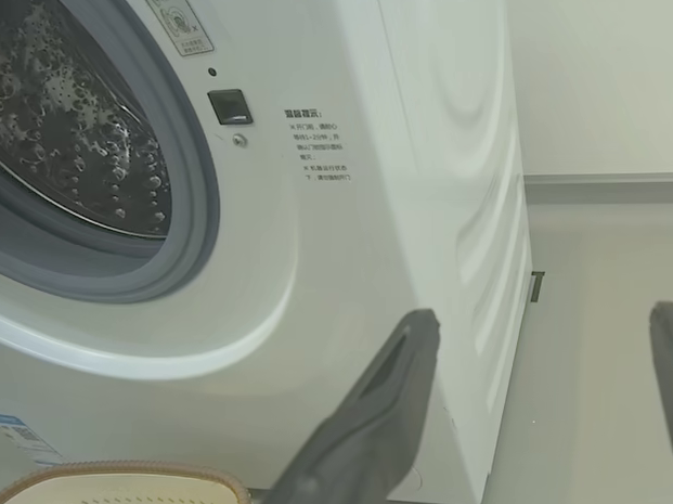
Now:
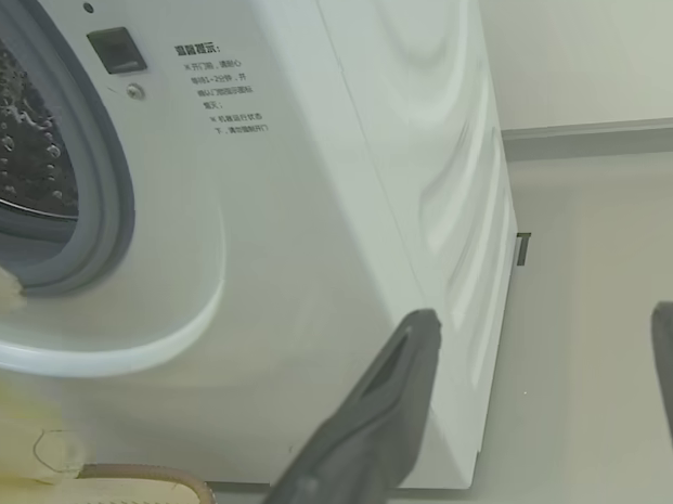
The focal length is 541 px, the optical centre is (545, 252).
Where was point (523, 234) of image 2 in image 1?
[538, 273]
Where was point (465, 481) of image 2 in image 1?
[475, 499]
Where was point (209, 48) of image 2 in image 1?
[313, 113]
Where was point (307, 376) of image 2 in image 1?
[345, 390]
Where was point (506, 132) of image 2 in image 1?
[528, 177]
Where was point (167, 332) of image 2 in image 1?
[224, 343]
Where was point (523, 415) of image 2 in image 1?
[531, 443]
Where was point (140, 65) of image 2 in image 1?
[247, 119]
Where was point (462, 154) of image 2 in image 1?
[491, 199]
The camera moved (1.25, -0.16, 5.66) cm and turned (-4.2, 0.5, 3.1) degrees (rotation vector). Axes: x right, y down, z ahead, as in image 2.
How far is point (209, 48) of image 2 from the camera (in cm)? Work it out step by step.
In image 1: (313, 113)
Lens distortion: small
With the camera's turn undone = (313, 113) rotated by (4.2, -0.5, -3.1) degrees = (294, 83)
Disparity in x = 294 − 209 = 85 px
Pixels from centre = 294 − 545 = -251 px
Depth = (focal length × move right − pixels from centre × move ahead) / disparity = (541 × 1.25 − (-251) × 5.66) / 85 = (676.25 − (-1420.66)) / 85 = 2096.91 / 85 = 24.7 cm
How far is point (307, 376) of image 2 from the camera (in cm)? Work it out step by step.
In image 1: (345, 390)
Lens distortion: small
With the camera's turn undone = (345, 390) rotated by (4.2, -0.5, -3.1) degrees = (350, 359)
Disparity in x = 350 − 307 = 43 px
Pixels from centre = 350 − 545 = -195 px
Depth = (focal length × move right − pixels from centre × move ahead) / disparity = (541 × 1.25 − (-195) × 5.66) / 43 = (676.25 − (-1103.7)) / 43 = 1779.95 / 43 = 41.4 cm
